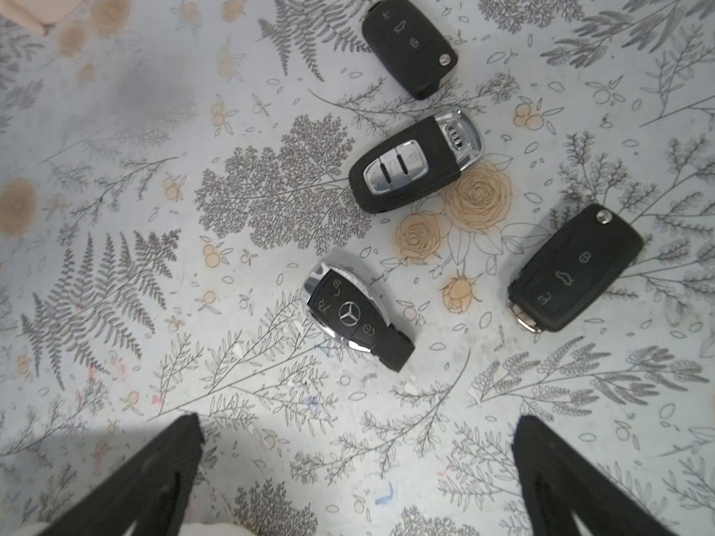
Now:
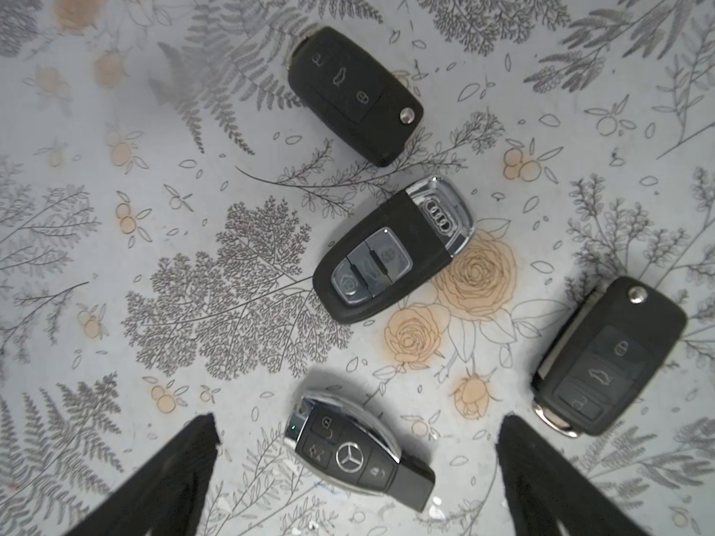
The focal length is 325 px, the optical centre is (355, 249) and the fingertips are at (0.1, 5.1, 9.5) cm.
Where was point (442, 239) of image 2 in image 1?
[455, 154]
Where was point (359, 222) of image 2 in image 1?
[393, 135]
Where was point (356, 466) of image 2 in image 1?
[353, 322]
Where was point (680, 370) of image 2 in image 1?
[638, 301]
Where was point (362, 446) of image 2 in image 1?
[361, 306]
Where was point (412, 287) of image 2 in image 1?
[425, 190]
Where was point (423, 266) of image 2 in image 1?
[436, 173]
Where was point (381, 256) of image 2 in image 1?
[405, 160]
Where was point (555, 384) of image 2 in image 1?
[526, 281]
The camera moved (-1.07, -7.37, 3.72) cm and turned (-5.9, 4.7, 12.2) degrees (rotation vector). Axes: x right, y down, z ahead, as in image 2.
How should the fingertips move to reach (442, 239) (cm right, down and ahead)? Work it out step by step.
In image 1: (455, 154)
Lens distortion: small
With the camera's turn undone = (455, 154) rotated by (5.9, -4.7, -12.2) degrees = (404, 102)
Parallax in y = 102 - 239 = -137 px
Pixels from centre = 102 - 249 = -147 px
Depth = (focal length * move down - pixels from centre * move ahead) / parallax = (325 * (-7.37) - (-147) * 3.72) / (-137) = (-2395.25 - (-546.84)) / (-137) = -1848.41 / (-137) = 13.5 cm
Right of the camera = (x - centre x) * depth / focal length = (442 - 355) * 13.5 / 325 = 3.6 cm
Down from the camera = (y - centre y) * depth / focal length = (239 - 249) * 13.5 / 325 = -0.4 cm
Offset = (right, down, depth) - fingertips = (3.6, -0.4, 13.5) - (0.1, 5.1, 9.5) = (3.5, -5.5, 4.0) cm
Would closing now pinch that exact spot? no
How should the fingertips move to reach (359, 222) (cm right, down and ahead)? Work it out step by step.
In image 1: (393, 135)
Lens distortion: small
With the camera's turn undone = (393, 135) rotated by (5.9, -4.7, -12.2) degrees = (338, 94)
Parallax in y = 94 - 222 = -128 px
Pixels from centre = 94 - 249 = -155 px
Depth = (focal length * move down - pixels from centre * move ahead) / parallax = (325 * (-7.37) - (-155) * 3.72) / (-128) = (-2395.25 - (-576.6)) / (-128) = -1818.65 / (-128) = 14.2 cm
Right of the camera = (x - centre x) * depth / focal length = (359 - 355) * 14.2 / 325 = 0.2 cm
Down from the camera = (y - centre y) * depth / focal length = (222 - 249) * 14.2 / 325 = -1.2 cm
Offset = (right, down, depth) - fingertips = (0.2, -1.2, 14.2) - (0.1, 5.1, 9.5) = (0.1, -6.3, 4.7) cm
Would closing now pinch that exact spot? no
